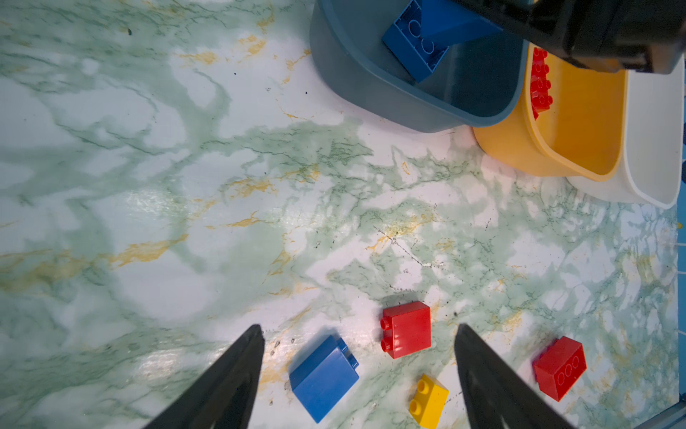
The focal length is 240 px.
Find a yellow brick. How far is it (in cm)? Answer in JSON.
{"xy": [429, 401], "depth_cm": 20.3}
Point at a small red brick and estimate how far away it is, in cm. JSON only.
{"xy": [406, 329], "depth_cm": 19.6}
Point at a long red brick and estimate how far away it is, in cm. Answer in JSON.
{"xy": [560, 367], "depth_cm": 26.7}
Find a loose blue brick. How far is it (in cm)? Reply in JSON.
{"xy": [322, 374], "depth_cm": 16.8}
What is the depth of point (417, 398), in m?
0.21
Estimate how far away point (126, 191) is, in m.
0.14
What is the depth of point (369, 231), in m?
0.20
